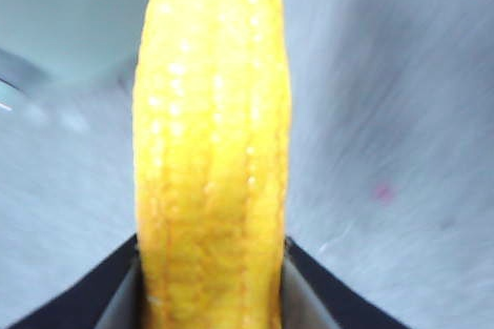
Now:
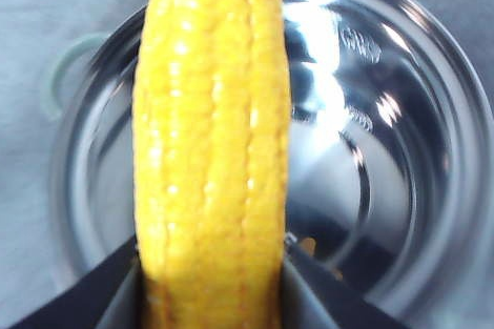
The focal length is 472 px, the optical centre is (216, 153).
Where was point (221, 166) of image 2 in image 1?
moved
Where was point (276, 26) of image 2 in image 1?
moved
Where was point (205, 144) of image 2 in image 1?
moved
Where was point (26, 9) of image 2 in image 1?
out of view
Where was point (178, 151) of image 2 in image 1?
moved
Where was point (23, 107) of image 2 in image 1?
out of view
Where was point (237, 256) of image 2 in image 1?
moved
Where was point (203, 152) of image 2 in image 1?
moved
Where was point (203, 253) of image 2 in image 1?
moved
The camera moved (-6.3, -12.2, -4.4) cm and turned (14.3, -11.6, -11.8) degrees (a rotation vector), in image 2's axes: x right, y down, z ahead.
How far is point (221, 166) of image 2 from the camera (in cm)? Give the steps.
In image 1: it moved, so can't triangulate
Estimated depth ≈ 10.0 cm
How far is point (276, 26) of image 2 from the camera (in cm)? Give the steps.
In image 1: it moved, so can't triangulate
Estimated depth ≈ 10.7 cm
